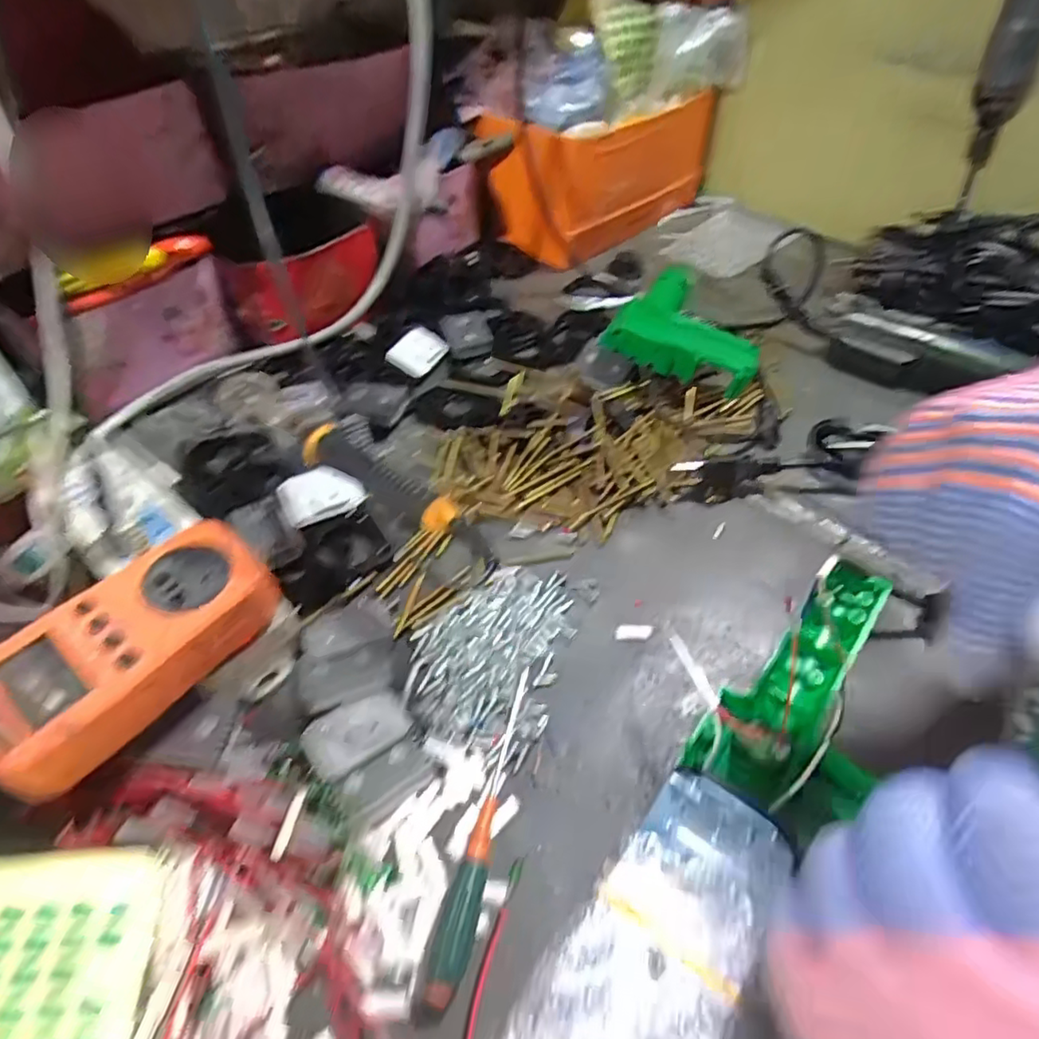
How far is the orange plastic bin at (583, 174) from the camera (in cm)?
68.6
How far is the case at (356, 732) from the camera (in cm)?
31.1
